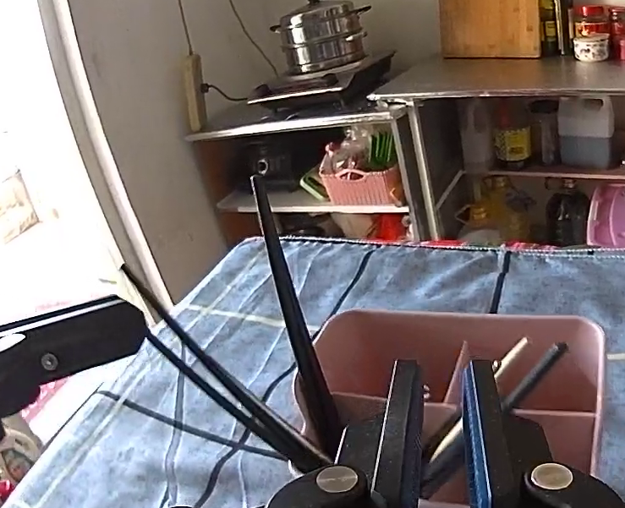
Tell me the distance between the camera and the point at (375, 133). I need it in feet.
Answer:
In camera coordinates, the point at (375, 133) has a depth of 4.5 feet.
Quick one: the point at (364, 402) or the point at (482, 151), which is farther out from the camera?
Answer:
Out of the point at (482, 151) and the point at (364, 402), the one further from the camera is the point at (482, 151).
camera to the point at (550, 115) distance pls
I need it in feet.
Answer:
The distance from the camera to the point at (550, 115) is 4.4 feet.
How far back from the lens is the point at (408, 80) (feet)?
Answer:
From the lens, the point at (408, 80) is about 4.3 feet away.
quick check: the point at (534, 90) or the point at (529, 28) closer to cam?
Answer:
Comparing the point at (534, 90) and the point at (529, 28), the smaller distance from the camera belongs to the point at (534, 90).
